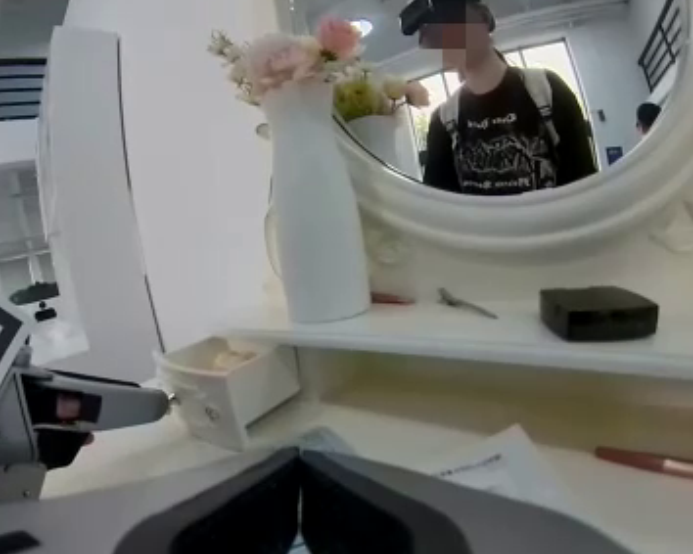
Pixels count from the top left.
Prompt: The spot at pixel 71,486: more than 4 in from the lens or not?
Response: yes

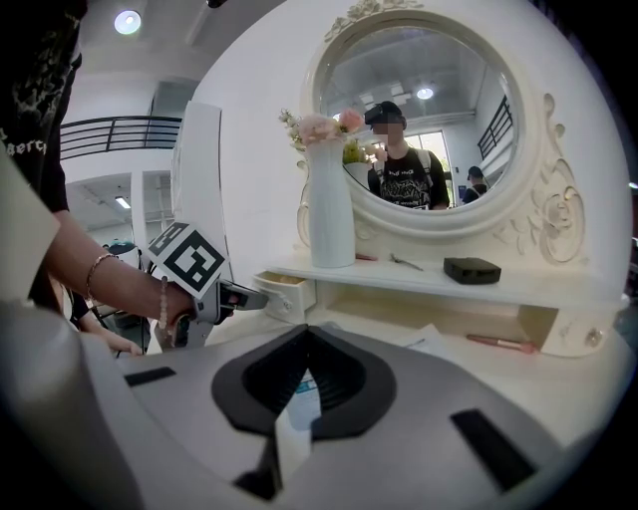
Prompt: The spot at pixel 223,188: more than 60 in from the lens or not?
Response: no

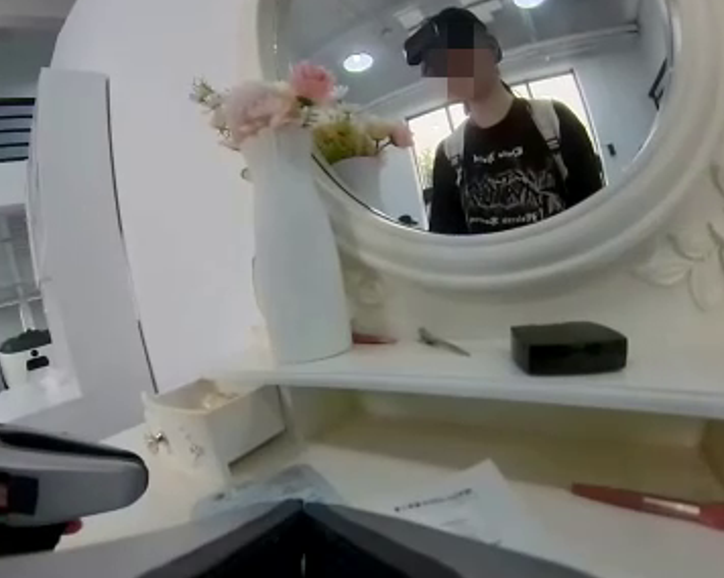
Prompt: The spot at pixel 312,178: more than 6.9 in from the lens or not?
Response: yes

